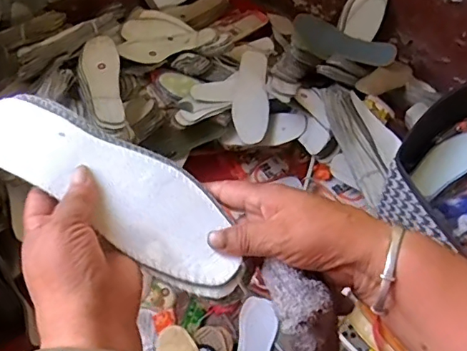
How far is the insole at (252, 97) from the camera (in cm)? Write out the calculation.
Endpoints: (250, 50), (250, 145)
True size ≈ 18.9 cm
Size in pixels = 145 - 50 = 95 px
Focal length ≈ 490 px
Distance from the camera = focal length · true size / size in pixels = 490 · 18.9 / 95 = 97.5 cm
